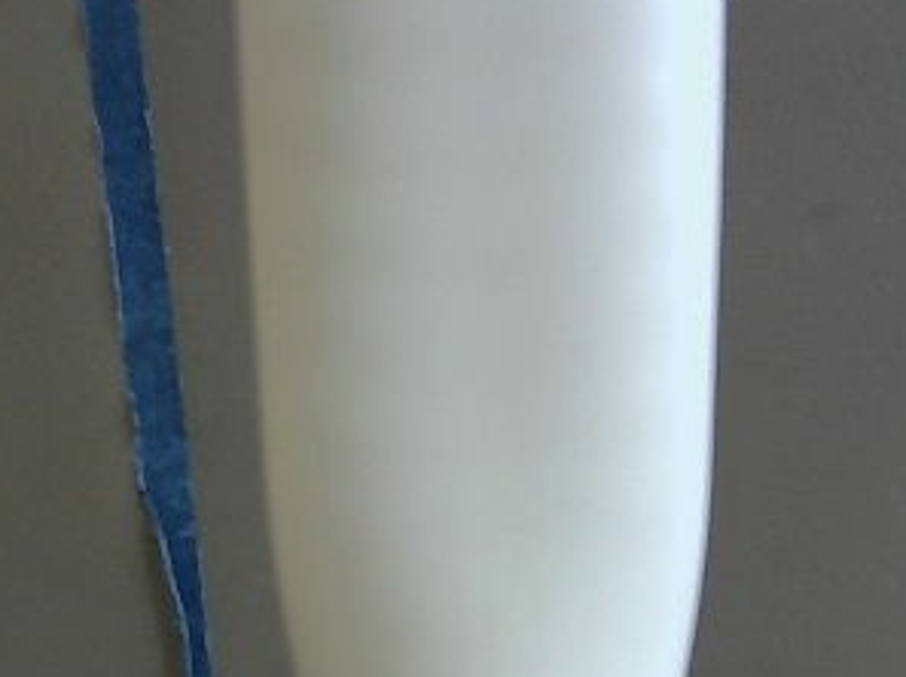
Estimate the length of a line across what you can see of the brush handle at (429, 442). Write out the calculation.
Actual size ≈ 4.0 cm
Opposite edges: (266, 442), (709, 442)
Apparent size = 709 − 266 = 443 px
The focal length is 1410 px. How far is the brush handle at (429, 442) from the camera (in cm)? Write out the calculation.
Distance from the camera = focal length × actual size / apparent size = 1410 × 4.0 / 443 = 12.7 cm
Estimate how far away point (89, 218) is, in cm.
25.0
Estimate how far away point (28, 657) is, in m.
0.27
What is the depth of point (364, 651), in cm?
12.0
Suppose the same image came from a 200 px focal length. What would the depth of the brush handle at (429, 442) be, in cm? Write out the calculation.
Distance from the camera = focal length × actual size / apparent size = 200 × 4.0 / 443 = 1.8 cm
